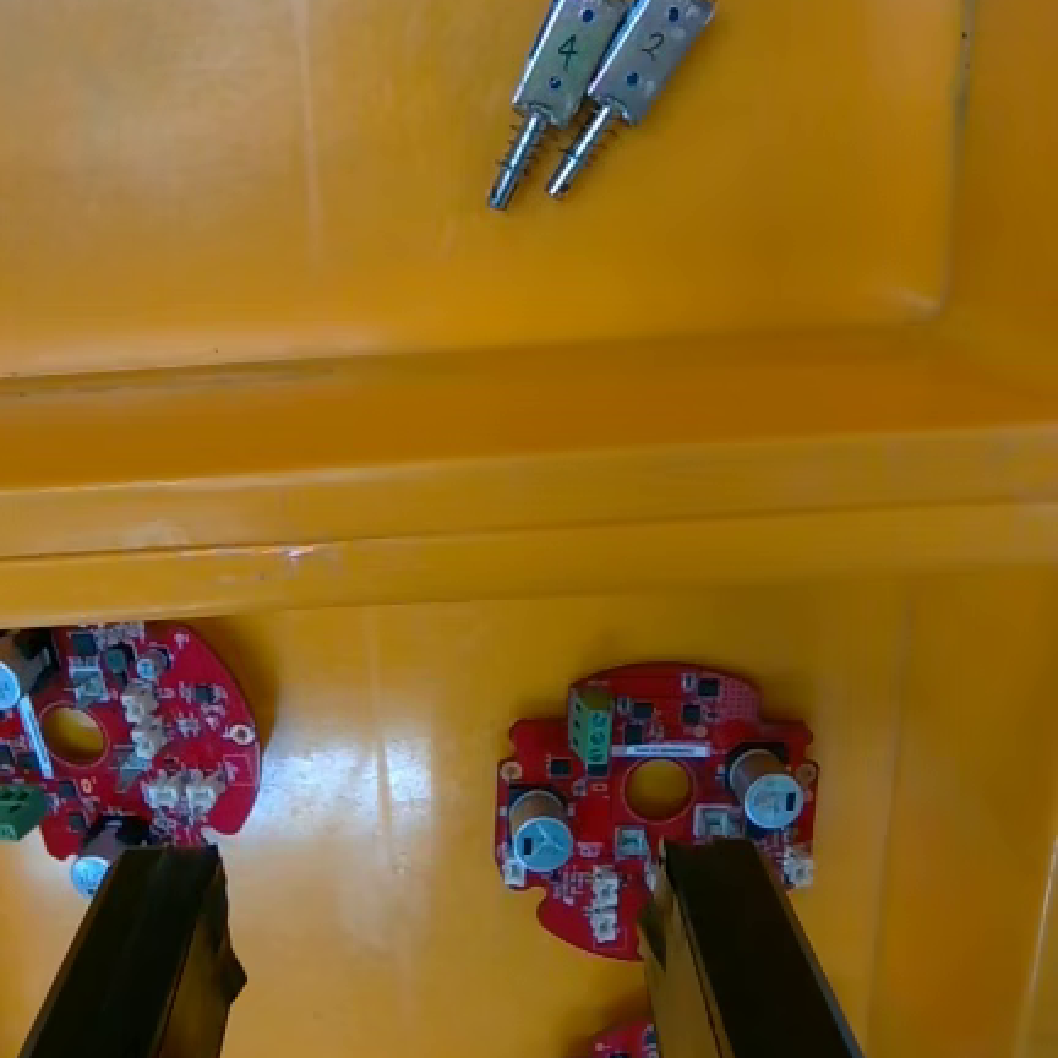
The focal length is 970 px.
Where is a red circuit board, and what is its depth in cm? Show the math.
Pixel: (611, 870)
Opposite edges: (501, 866), (808, 732)
Apparent size = √((808 - 501)² + (866 - 732)²) = 335 px
Actual size ≈ 9.4 cm
Distance = focal length · actual size / apparent size = 970 · 9.4 / 335 = 27.2 cm
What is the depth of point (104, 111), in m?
0.222
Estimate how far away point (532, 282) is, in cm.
23.4
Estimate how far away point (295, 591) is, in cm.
18.8
